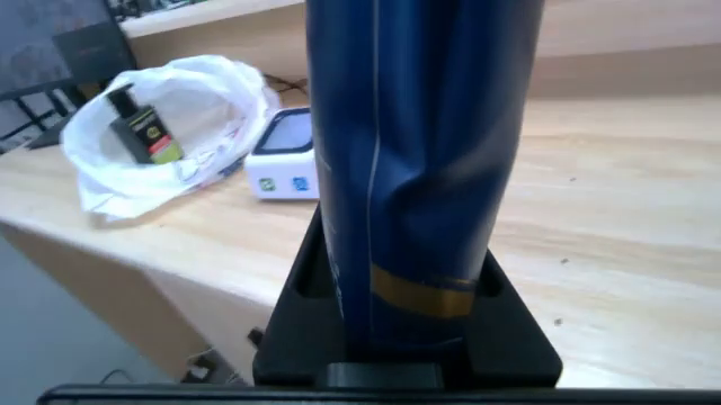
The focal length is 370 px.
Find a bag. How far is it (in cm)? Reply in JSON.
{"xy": [211, 99], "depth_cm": 67.7}
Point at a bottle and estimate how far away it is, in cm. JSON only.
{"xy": [139, 127], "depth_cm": 56.2}
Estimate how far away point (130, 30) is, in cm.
80.6
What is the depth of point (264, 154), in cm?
41.9
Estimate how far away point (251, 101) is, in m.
0.607
